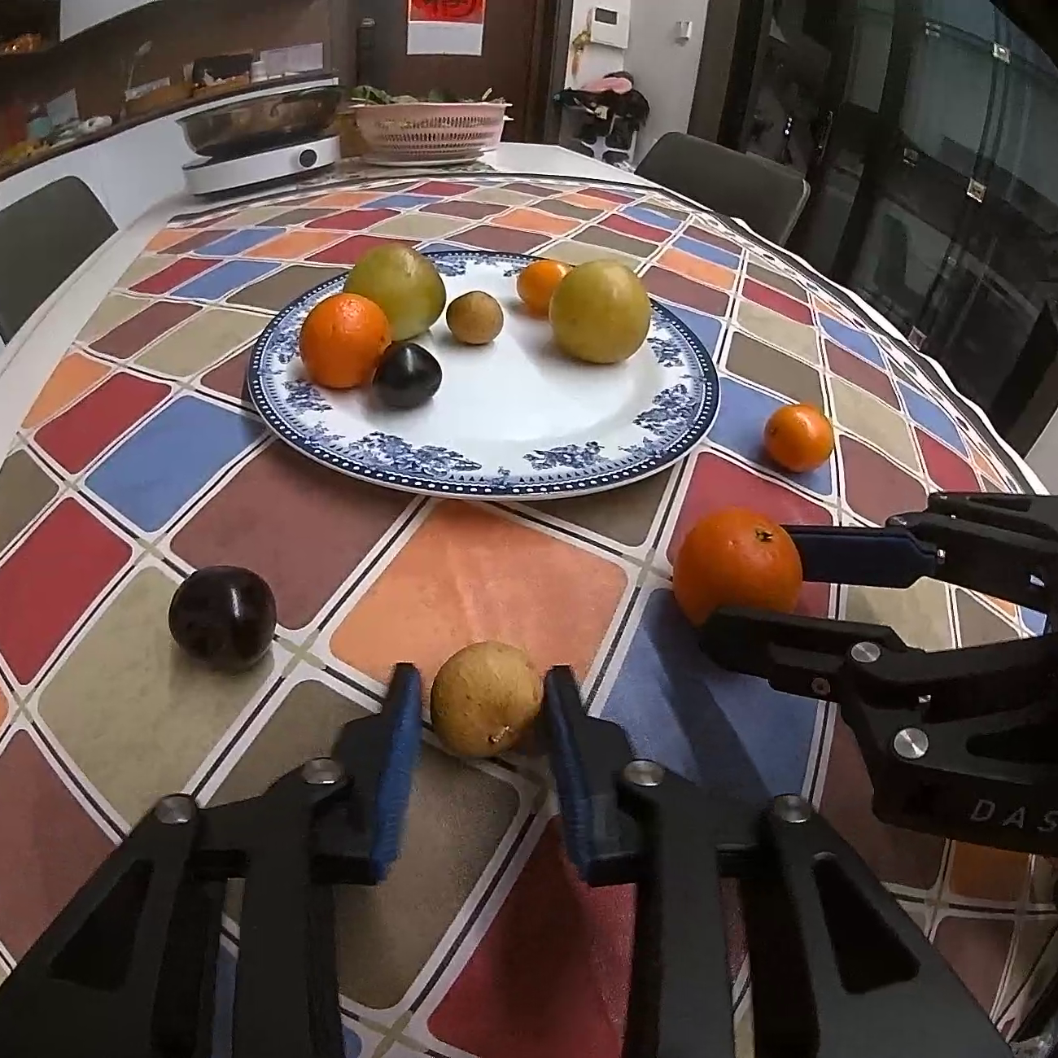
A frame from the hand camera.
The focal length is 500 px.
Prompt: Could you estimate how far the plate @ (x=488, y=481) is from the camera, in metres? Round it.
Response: 0.16 m

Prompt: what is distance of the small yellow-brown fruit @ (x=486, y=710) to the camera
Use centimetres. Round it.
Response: 10 cm

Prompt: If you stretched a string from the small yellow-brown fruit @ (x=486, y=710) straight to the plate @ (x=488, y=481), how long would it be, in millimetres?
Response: 79 mm

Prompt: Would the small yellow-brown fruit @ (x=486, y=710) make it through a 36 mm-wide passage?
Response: yes

